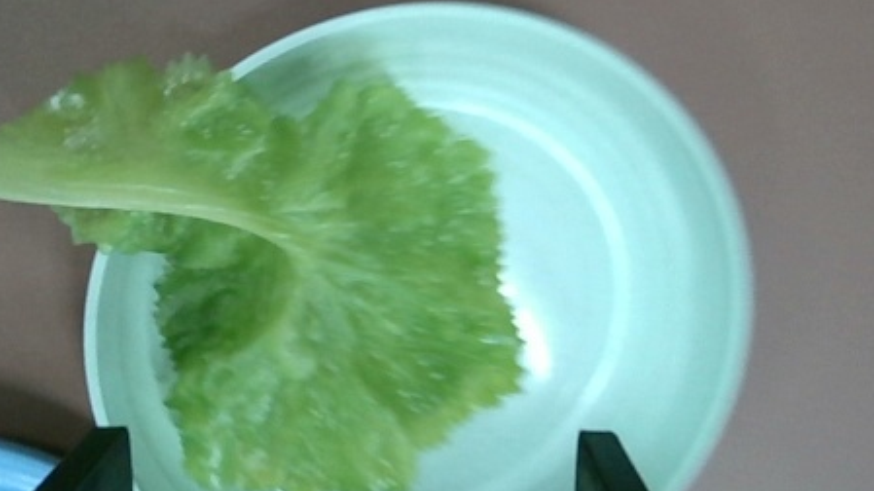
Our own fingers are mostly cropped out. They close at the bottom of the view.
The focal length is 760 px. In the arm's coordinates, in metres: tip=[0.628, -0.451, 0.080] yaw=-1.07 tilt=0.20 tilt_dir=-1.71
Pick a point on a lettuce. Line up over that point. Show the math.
Lettuce: pixel (337, 326)
Spot straight below the gripper: (333, 358)
Offset right in the image ≈ 0.002 m
Offset up in the image ≈ 0.009 m
Image right, in the arm's axes = (cos(yaw), sin(yaw)) = (cos(-1.07), sin(-1.07)) = (0.480, -0.877)
Image up, in the arm's axes = (-sin(yaw), cos(yaw)) = (0.877, 0.480)
Move = offset right * image right + offset up * image up = 0.002 * (0.480, -0.877) + 0.009 * (0.877, 0.480) = (0.009, 0.003) m
Target = tip + move = (0.628, -0.451) + (0.009, 0.003) = (0.637, -0.448) m
Length of the move = sqrt(0.009^2 + 0.003^2) = 0.009 m
Already lined up (within 0.02 m)? 0.009 < 0.02, so yes
